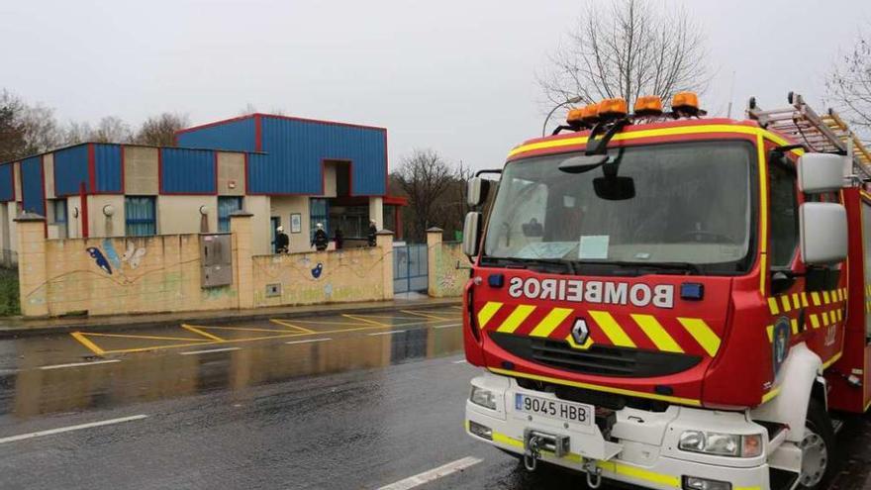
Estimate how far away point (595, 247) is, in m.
4.14
